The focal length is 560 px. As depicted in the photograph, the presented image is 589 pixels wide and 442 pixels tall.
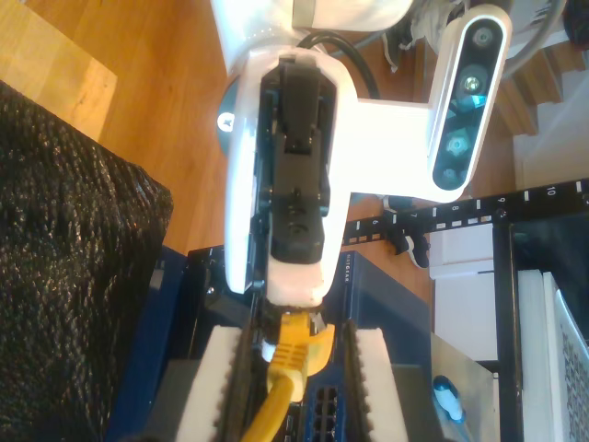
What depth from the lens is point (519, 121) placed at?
4453 mm

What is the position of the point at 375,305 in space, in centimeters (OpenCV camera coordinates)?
(8.2, 9.7, 62.6)

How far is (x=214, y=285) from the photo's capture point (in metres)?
0.75

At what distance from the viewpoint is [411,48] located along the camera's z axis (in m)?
4.19

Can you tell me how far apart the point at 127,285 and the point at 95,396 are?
0.12 m

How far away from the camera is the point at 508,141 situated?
176.87 inches

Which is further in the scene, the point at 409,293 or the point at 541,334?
the point at 409,293

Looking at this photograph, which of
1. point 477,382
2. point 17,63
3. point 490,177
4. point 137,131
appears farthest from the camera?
point 490,177

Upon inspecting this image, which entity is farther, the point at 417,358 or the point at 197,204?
the point at 197,204

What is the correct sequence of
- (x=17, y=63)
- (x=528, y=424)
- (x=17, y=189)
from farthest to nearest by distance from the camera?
(x=17, y=63) → (x=17, y=189) → (x=528, y=424)

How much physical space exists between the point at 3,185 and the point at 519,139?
455.0cm

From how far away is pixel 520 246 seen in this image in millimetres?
545

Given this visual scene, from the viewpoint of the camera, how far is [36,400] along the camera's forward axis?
0.53 meters

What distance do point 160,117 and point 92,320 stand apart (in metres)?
1.61

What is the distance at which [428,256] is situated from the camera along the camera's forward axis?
3756 mm

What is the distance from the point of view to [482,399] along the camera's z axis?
1035mm

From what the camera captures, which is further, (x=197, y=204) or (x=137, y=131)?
(x=197, y=204)

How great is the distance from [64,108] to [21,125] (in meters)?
0.17

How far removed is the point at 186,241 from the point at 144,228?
58.22 inches

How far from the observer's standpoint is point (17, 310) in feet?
1.70

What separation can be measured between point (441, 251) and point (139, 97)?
2.36 metres

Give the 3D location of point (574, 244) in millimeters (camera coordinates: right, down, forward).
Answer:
(256, 24, 530)

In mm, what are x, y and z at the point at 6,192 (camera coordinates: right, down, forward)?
(-270, -24, 517)
